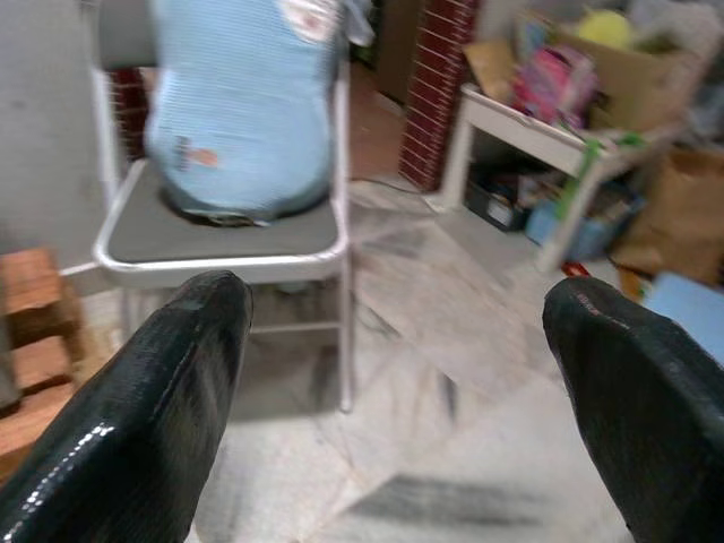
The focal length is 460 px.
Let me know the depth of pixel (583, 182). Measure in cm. 117.3 centimetres
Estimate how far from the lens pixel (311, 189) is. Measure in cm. 76.6 centimetres
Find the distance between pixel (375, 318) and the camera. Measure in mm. 1173 millimetres
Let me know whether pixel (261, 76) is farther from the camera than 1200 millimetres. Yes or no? no
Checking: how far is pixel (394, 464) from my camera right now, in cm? 89.5 centimetres
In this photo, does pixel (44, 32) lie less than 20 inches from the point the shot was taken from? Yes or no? no
